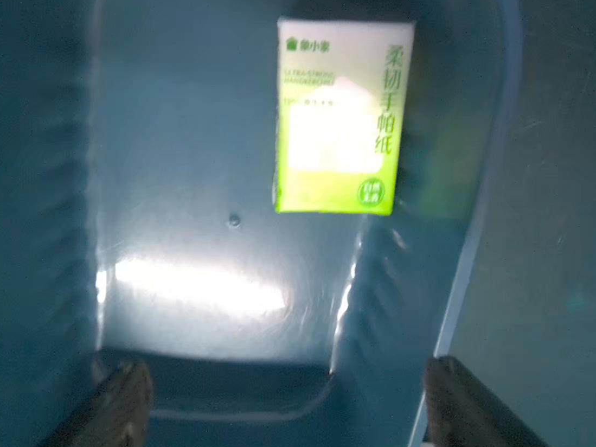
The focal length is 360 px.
The camera depth at pixel <146, 331> is twenty centimetres.
The range from the camera to pixel <251, 134> is seventeen centimetres.
The camera depth at pixel <591, 438> is twenty-eight centimetres.
The range from the camera to pixel <358, 445> is nineteen centimetres.
